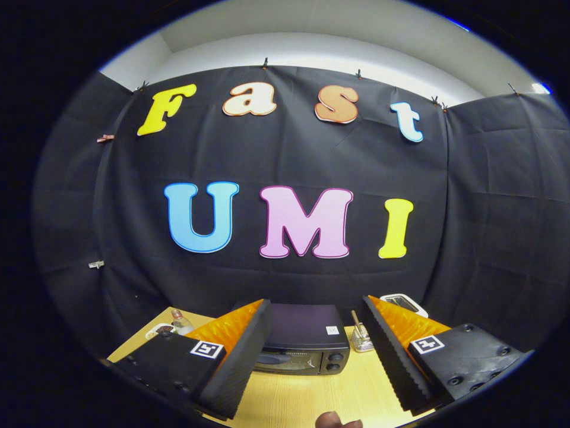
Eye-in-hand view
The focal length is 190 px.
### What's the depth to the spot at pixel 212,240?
727 mm

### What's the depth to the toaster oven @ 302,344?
348 mm

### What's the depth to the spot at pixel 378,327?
89 mm

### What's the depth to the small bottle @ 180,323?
418 mm

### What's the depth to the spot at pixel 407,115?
738 mm

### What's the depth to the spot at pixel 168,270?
720 mm

